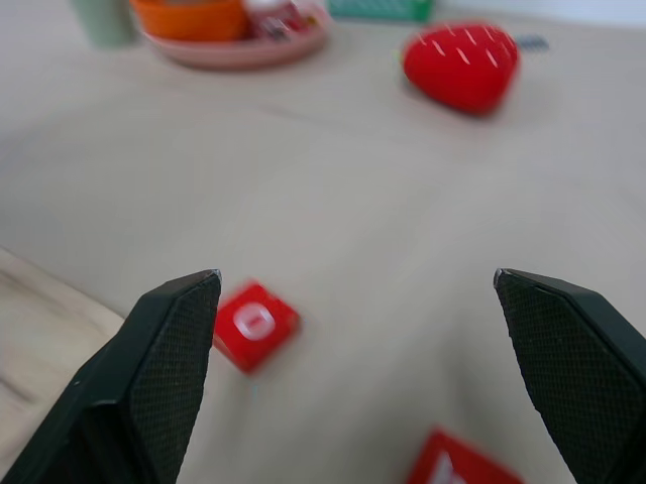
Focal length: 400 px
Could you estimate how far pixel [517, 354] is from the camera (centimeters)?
9.3 centimeters
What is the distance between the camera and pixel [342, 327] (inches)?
6.3 inches
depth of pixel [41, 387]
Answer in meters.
0.146 meters
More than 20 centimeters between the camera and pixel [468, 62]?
Yep
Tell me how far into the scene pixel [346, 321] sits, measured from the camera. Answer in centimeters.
16.3 centimeters
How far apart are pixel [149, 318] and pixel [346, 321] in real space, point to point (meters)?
0.103 meters
